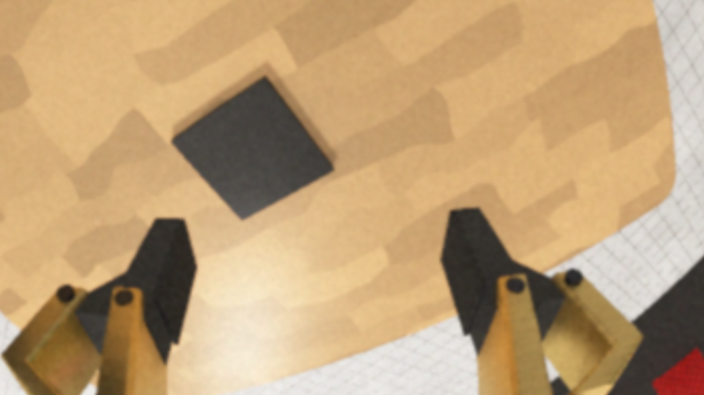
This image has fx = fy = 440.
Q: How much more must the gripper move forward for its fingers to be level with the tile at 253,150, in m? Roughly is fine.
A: 0.08 m
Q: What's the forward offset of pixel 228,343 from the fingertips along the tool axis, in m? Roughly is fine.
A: 0.08 m
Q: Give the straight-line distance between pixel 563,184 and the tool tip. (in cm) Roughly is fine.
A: 16 cm
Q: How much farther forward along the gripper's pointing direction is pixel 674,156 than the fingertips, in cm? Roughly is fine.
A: 8 cm
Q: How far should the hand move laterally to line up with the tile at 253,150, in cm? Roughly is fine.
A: left by 3 cm
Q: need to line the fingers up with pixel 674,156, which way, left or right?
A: right
